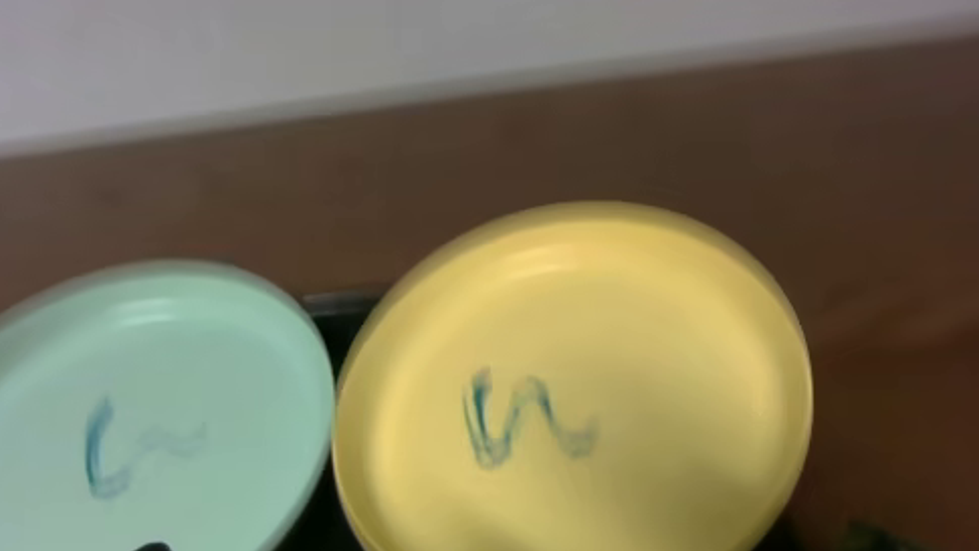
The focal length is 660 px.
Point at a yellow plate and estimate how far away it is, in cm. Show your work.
Position in the image: (576, 408)
Edges: (338, 418), (810, 418)
Span in the image = 810 - 338 = 472 px
Actual span: about 17.6 cm
Depth = focal length * actual span / span in the image = 660 * 17.6 / 472 = 24.6 cm
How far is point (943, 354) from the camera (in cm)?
29.0
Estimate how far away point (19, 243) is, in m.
0.461
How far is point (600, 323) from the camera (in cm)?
28.5
